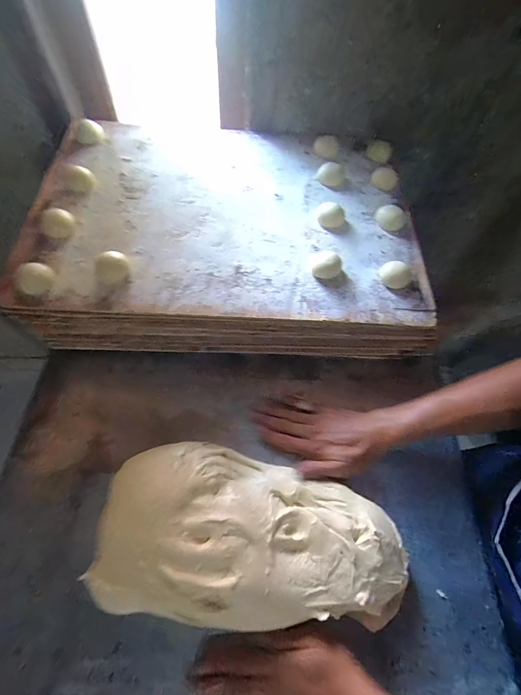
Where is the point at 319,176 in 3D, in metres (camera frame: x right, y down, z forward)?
(0.106, -0.306, 0.589)

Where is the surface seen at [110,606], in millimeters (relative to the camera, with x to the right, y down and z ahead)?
(-162, 279, 349)

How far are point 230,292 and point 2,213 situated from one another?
0.789 meters

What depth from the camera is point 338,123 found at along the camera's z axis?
2.148 ft

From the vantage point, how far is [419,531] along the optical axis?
428 mm

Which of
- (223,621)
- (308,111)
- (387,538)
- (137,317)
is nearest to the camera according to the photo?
(223,621)

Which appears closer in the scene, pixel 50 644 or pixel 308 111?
pixel 50 644

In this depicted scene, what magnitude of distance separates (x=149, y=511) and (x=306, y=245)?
0.427 meters

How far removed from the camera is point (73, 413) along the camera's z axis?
0.479 metres

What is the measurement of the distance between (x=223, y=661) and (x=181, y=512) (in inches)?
6.19

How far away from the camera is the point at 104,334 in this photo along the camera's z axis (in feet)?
1.559

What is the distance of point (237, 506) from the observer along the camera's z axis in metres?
0.382

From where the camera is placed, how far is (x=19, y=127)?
68.4cm

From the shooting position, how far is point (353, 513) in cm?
39.2

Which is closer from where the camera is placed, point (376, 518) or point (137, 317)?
point (376, 518)

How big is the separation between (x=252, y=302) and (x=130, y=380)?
22.6 cm

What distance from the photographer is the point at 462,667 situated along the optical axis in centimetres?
36.3

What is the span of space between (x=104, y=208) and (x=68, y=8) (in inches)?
14.47

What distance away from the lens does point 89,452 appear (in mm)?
452

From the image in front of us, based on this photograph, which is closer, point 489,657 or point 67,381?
point 489,657

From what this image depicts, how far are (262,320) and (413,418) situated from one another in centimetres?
23.6

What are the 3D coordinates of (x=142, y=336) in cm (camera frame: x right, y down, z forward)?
(-17.3, -1.7, 47.9)

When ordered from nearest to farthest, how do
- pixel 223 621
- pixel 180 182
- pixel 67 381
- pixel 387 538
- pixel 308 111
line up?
1. pixel 223 621
2. pixel 387 538
3. pixel 67 381
4. pixel 180 182
5. pixel 308 111
